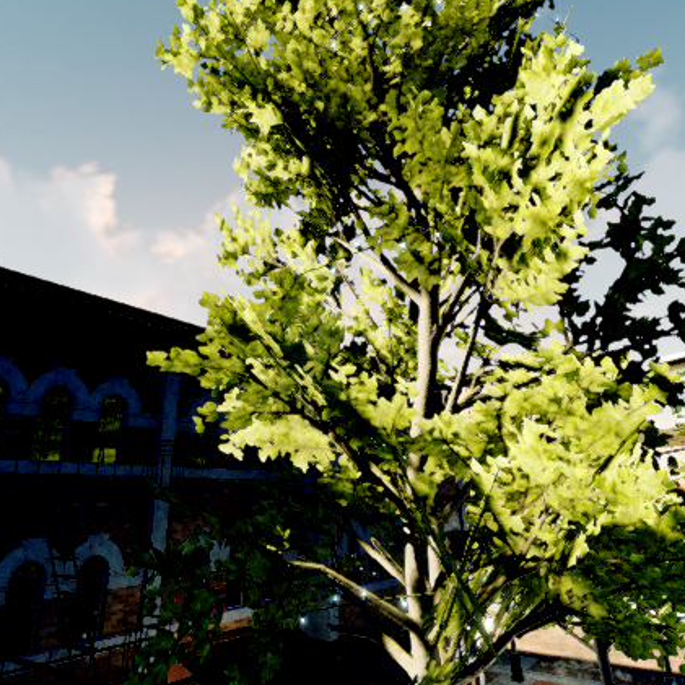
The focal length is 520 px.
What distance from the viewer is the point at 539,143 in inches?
212

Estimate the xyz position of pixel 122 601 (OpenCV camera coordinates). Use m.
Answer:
(-3.50, 4.06, 8.66)

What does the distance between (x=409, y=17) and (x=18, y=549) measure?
9252 millimetres

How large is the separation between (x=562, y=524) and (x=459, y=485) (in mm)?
12811

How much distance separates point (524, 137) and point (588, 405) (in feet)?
11.6

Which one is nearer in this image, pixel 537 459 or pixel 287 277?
pixel 537 459

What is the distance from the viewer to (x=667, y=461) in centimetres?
3258

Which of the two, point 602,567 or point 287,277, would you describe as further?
point 287,277

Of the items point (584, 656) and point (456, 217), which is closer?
point (456, 217)

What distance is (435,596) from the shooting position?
21.8ft

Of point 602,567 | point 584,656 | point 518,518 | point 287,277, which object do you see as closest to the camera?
point 602,567

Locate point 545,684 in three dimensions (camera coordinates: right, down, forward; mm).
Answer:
(7150, 11884, 19836)

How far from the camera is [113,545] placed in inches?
340

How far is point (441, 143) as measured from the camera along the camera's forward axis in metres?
5.67

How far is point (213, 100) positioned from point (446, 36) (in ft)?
11.6

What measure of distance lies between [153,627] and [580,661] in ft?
69.3

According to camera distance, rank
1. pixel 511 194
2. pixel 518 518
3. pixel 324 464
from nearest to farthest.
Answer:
pixel 511 194 < pixel 518 518 < pixel 324 464

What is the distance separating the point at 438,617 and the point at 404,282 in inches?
166

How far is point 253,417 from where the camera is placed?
7.41 metres

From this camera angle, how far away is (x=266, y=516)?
839cm

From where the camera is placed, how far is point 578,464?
5.51m

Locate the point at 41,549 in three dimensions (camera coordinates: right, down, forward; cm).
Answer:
(-434, 294, 775)

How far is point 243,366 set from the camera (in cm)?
646
